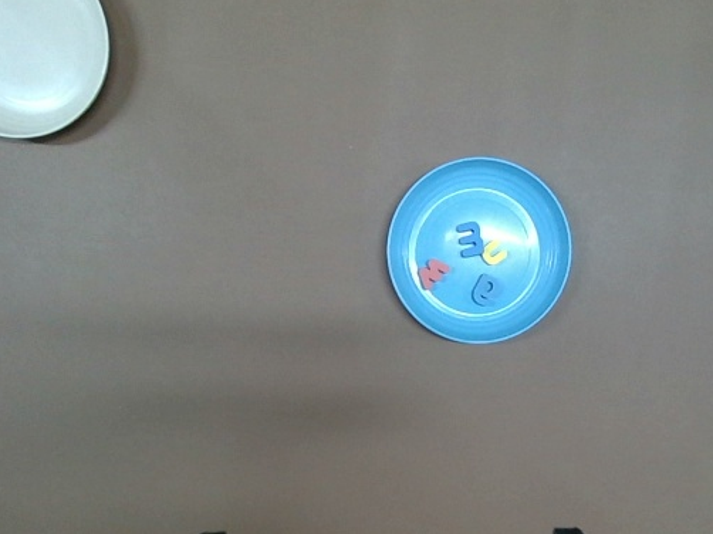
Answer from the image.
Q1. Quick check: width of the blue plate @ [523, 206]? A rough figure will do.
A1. about 20 centimetres

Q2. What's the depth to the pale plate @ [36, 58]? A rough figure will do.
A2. about 58 centimetres

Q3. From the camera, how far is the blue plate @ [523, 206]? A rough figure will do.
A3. about 60 centimetres

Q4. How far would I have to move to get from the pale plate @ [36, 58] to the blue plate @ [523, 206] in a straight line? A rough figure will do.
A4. about 54 centimetres

